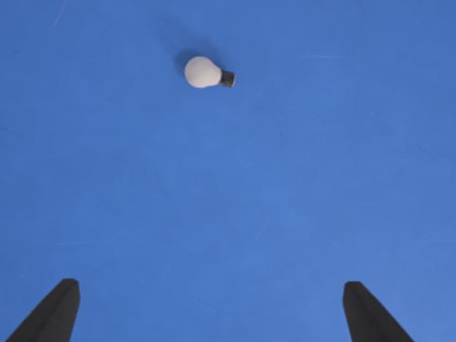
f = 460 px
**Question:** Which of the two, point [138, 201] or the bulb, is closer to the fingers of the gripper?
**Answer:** The bulb

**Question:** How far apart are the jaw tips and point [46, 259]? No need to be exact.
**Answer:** 39 centimetres

